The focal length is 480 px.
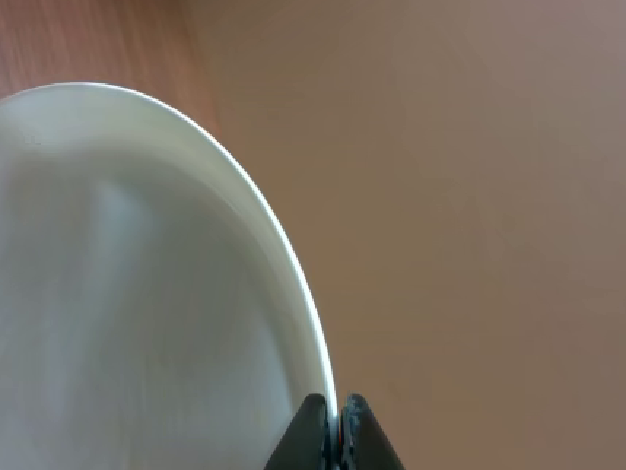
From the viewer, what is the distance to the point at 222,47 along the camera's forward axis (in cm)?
60.0

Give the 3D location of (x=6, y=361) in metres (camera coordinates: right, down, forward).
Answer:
(-0.100, 0.041, 0.158)

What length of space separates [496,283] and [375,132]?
19.2cm

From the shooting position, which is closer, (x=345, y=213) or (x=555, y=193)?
(x=555, y=193)

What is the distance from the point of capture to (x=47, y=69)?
1.338 ft

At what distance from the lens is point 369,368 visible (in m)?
0.47

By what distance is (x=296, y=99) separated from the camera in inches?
21.15

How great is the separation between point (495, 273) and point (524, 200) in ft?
0.23

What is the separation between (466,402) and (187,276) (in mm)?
353

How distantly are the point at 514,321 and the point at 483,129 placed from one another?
0.17m

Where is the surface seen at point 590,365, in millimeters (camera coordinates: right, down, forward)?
(224, 105, 368)

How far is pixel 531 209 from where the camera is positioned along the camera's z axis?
1.316 ft

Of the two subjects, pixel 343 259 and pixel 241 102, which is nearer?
pixel 343 259

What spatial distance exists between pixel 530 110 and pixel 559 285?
154mm

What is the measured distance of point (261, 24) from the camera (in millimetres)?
569

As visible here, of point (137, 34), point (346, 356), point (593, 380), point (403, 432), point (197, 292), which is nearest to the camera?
point (197, 292)

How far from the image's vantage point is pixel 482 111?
1.408 ft

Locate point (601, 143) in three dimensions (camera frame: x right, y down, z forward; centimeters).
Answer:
(23.7, -7.5, 37.7)

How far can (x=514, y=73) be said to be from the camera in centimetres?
41.7

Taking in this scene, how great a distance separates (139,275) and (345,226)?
35.7cm

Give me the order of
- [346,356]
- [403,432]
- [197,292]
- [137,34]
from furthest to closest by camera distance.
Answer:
[137,34] > [346,356] > [403,432] > [197,292]

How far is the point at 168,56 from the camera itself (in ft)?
1.86
